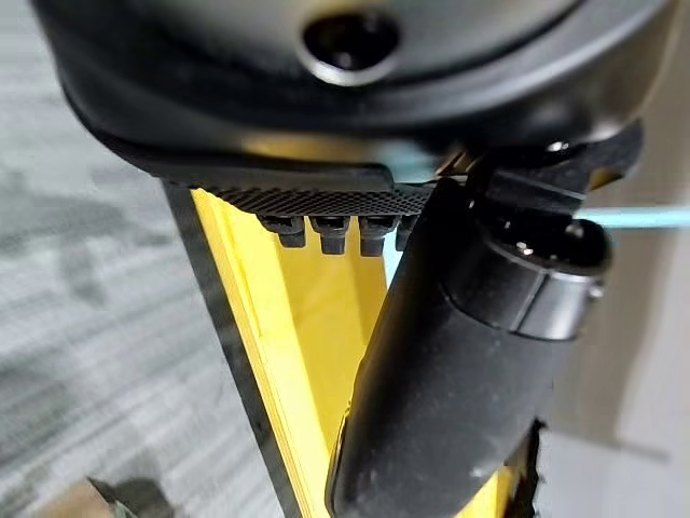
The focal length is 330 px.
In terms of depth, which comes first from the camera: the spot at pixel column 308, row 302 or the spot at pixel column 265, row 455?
the spot at pixel column 308, row 302
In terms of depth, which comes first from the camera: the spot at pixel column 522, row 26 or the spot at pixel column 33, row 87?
the spot at pixel column 522, row 26
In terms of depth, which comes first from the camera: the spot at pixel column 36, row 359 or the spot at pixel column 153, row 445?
the spot at pixel column 36, row 359
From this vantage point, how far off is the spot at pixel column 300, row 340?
about 68.1 centimetres
